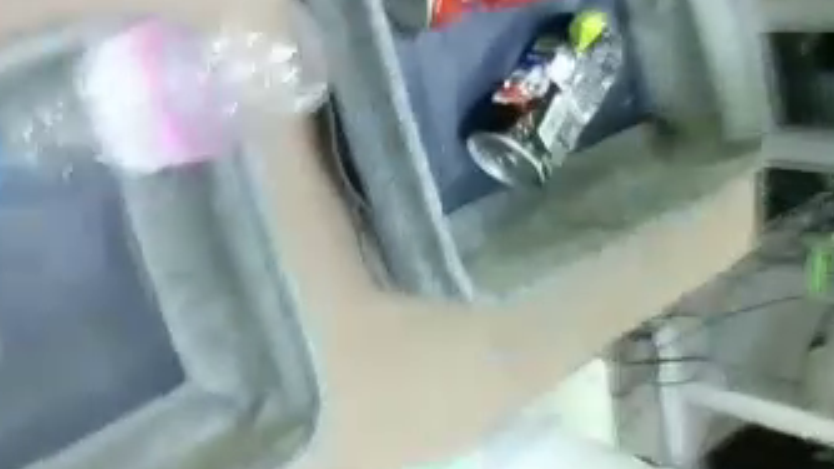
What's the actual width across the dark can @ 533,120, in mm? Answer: About 57 millimetres across.
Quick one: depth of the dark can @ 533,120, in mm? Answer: Its depth is about 513 millimetres.
